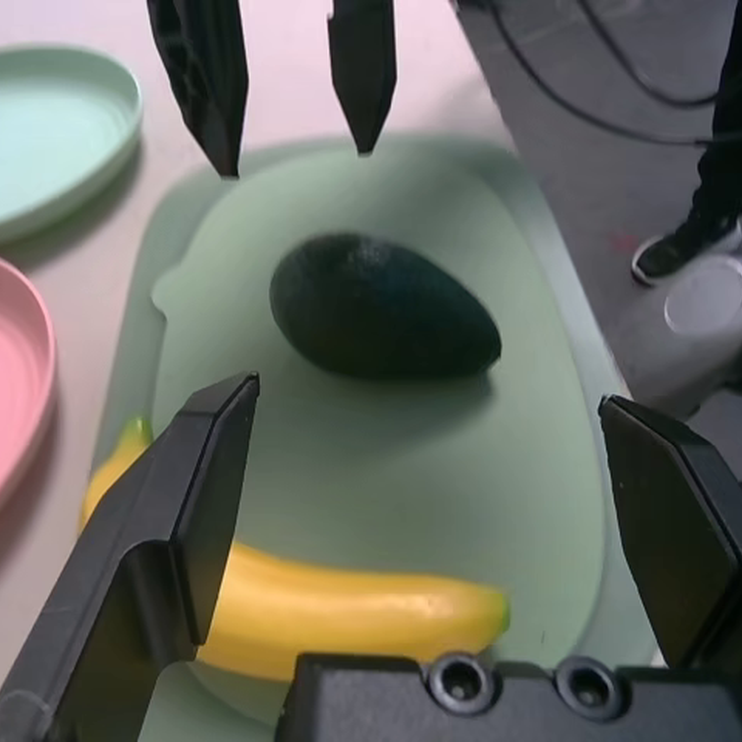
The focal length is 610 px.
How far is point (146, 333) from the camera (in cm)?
29.8
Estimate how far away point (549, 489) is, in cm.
23.4
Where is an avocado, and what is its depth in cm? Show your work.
Pixel: (364, 305)
Edges: (271, 306), (483, 306)
Span in pixels = 483 - 271 = 212 px
Actual span: about 8.4 cm
Depth = focal length * actual span / span in pixels = 610 * 8.4 / 212 = 24.2 cm
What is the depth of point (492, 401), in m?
0.26
